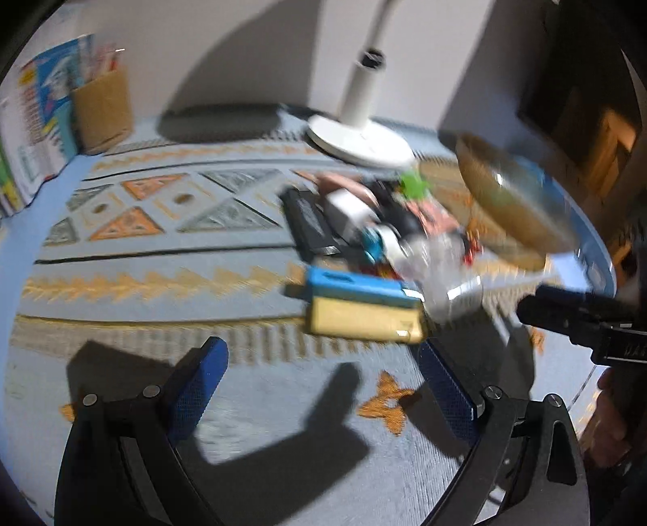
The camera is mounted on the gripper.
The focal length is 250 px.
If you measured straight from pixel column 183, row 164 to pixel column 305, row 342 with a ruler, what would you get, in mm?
around 232 mm
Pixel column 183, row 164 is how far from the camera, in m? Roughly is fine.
around 0.23 m
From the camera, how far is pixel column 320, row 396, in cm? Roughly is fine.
around 13 cm
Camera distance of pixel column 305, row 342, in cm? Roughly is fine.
around 15 cm
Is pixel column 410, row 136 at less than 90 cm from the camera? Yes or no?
yes
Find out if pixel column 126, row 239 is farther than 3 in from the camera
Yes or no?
yes
